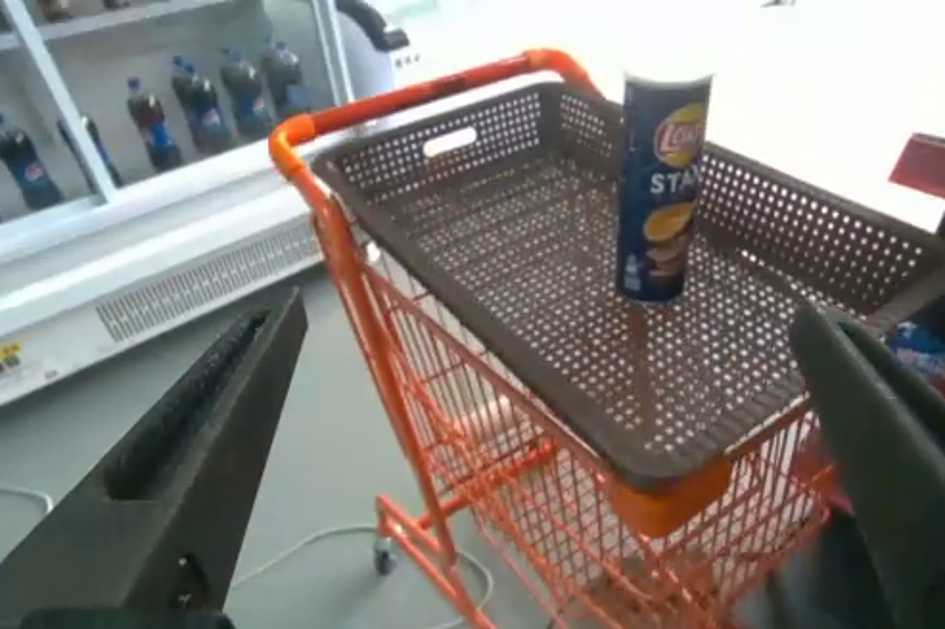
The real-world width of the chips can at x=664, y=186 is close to 5.0 cm.
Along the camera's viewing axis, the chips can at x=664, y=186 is 39.2 cm out.
